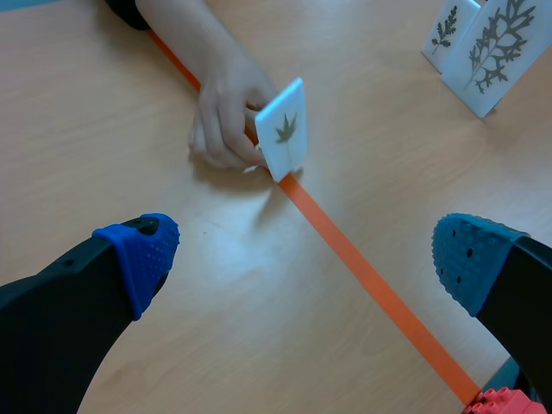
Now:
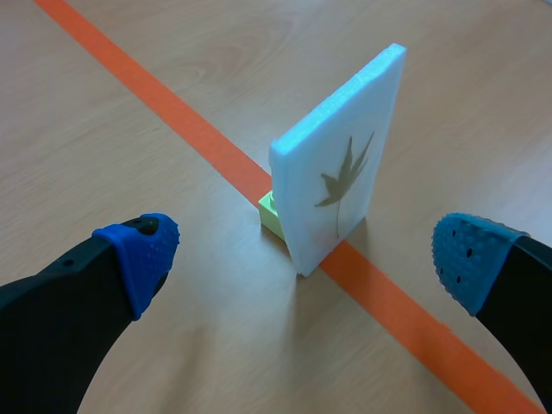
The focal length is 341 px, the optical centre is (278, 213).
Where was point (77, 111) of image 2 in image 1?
[164, 90]
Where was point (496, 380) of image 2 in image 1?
[340, 233]
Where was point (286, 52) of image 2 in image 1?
[281, 78]
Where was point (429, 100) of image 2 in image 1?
[349, 117]
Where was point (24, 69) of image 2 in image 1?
[136, 62]
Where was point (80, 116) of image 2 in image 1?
[166, 93]
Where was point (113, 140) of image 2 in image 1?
[183, 108]
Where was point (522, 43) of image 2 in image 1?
[408, 97]
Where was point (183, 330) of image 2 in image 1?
[211, 194]
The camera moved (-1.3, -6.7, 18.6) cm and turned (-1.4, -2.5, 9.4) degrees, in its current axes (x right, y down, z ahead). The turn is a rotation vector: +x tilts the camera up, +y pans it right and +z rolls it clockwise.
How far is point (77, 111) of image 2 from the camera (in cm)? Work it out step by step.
Match in image 1: (164, 90)
Lens distortion: small
With the camera's turn undone = (164, 90) rotated by (1.4, 2.5, -9.4) degrees = (160, 101)
Shift in x = 160 - 77 = 83 px
Pixels from centre = 160 - 278 = -118 px
Depth = (focal length × move right - pixels from centre × move ahead) / shift = (341 × (-1.3) - (-118) × 18.6) / 83 = (-443.3 - (-2194.8)) / 83 = 1751.5 / 83 = 21.1 cm
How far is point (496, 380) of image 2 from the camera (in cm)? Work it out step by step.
Match in image 1: (340, 233)
Lens distortion: small
With the camera's turn undone = (340, 233) rotated by (1.4, 2.5, -9.4) degrees = (357, 213)
Shift in y = 213 - 380 = -167 px
Pixels from centre = 213 - 213 = 0 px
Depth = (focal length × move down - pixels from centre × move ahead) / shift = (341 × (-6.7) - 0 × 18.6) / (-167) = (-2284.7 - 0) / (-167) = -2284.7 / (-167) = 13.7 cm
